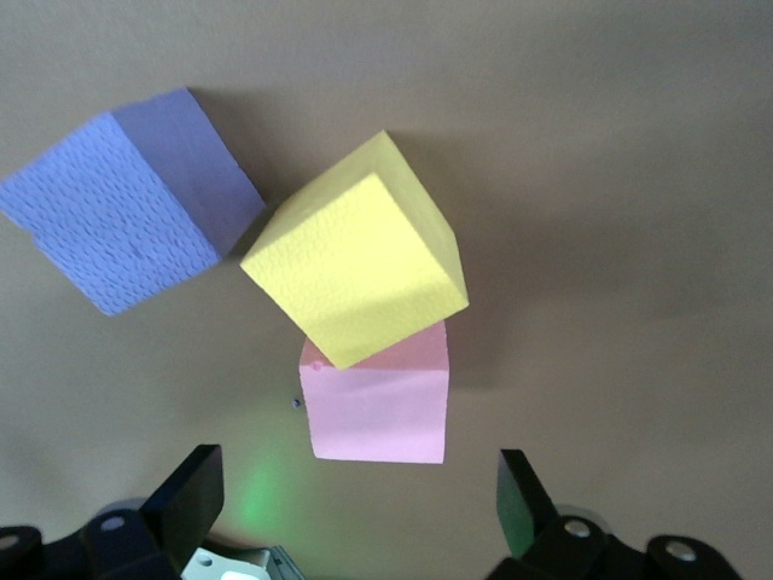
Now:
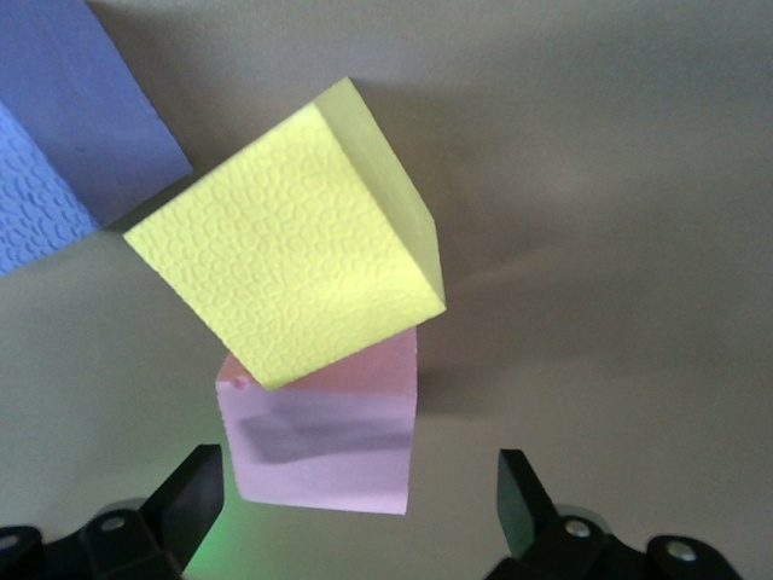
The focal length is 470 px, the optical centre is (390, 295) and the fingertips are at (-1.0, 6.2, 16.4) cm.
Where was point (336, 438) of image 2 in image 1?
[388, 405]
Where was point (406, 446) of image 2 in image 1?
[442, 409]
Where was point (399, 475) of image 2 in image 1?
[437, 432]
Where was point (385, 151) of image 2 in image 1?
[417, 187]
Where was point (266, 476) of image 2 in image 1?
[334, 437]
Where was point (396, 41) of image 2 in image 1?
[419, 100]
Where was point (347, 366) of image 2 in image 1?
[396, 349]
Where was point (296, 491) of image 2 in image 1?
[357, 447]
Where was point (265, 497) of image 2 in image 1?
[332, 453]
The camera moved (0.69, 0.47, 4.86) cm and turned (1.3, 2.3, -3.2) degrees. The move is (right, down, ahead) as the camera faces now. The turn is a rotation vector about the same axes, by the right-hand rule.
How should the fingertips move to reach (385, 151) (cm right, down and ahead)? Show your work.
In image 1: (417, 187)
Lens distortion: small
With the camera's turn undone = (417, 187) rotated by (-1.3, -2.3, 3.2) degrees = (404, 199)
Parallax in y = 199 - 151 = 48 px
Pixels from centre = 199 - 295 = -96 px
Depth = (focal length * move down - pixels from centre * move ahead) / parallax = (470 * 0.47 - (-96) * 4.86) / 48 = (220.9 - (-466.56)) / 48 = 687.46 / 48 = 14.3 cm
Right of the camera = (x - centre x) * depth / focal length = (385 - 390) * 14.3 / 470 = -0.2 cm
Down from the camera = (y - centre y) * depth / focal length = (151 - 295) * 14.3 / 470 = -4.4 cm
Offset = (right, down, depth) - fingertips = (-0.2, -4.4, 14.3) - (-1.0, 6.2, 16.4) = (0.8, -10.6, -2.1) cm
Between the fingers? no
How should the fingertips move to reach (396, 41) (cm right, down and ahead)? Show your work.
In image 1: (419, 100)
Lens distortion: small
With the camera's turn undone = (419, 100) rotated by (-1.3, -2.3, 3.2) degrees = (410, 114)
Parallax in y = 114 - 41 = 73 px
Pixels from centre = 114 - 295 = -181 px
Depth = (focal length * move down - pixels from centre * move ahead) / parallax = (470 * 0.47 - (-181) * 4.86) / 73 = (220.9 - (-879.66)) / 73 = 1100.56 / 73 = 15.1 cm
Right of the camera = (x - centre x) * depth / focal length = (396 - 390) * 15.1 / 470 = 0.2 cm
Down from the camera = (y - centre y) * depth / focal length = (41 - 295) * 15.1 / 470 = -8.2 cm
Offset = (right, down, depth) - fingertips = (0.2, -8.2, 15.1) - (-1.0, 6.2, 16.4) = (1.2, -14.4, -1.3) cm
Between the fingers? no
